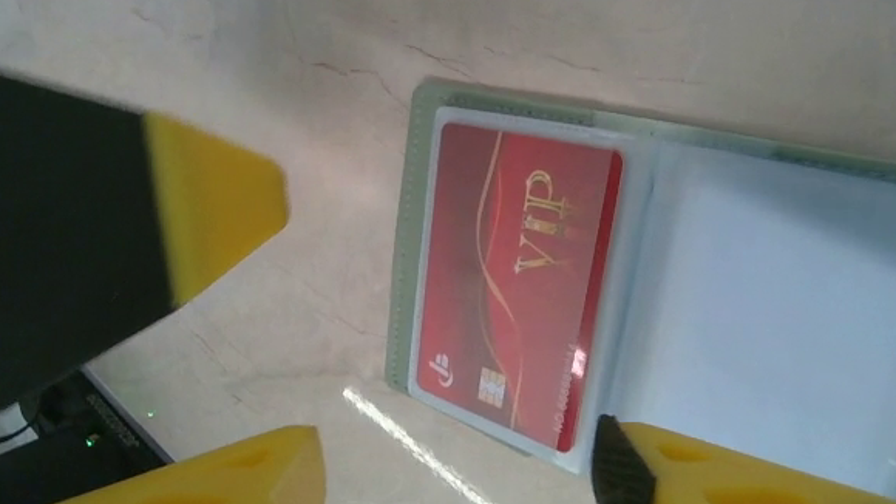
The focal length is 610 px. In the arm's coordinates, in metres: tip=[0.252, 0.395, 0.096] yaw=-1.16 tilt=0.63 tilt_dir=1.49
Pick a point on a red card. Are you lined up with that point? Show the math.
Red card: at (526, 204)
Spot straight below the gripper: (622, 316)
Error right in the picture: about -0.027 m
Error up in the picture: about 0.027 m
Picture right, in the arm's axes = (cos(yaw), sin(yaw)) = (cos(-1.16), sin(-1.16)) = (0.399, -0.917)
Picture up, in the arm's axes = (-sin(yaw), cos(yaw)) = (0.917, 0.399)
Move = error right * picture right + error up * picture up = -0.027 * (0.399, -0.917) + 0.027 * (0.917, 0.399) = (0.014, 0.036) m
Target = tip + move = (0.252, 0.395) + (0.014, 0.036) = (0.266, 0.431) m
Distance to move = sqrt(0.014^2 + 0.036^2) = 0.039 m
Lined up (within 0.02 m)? 0.039 >= 0.02, so no
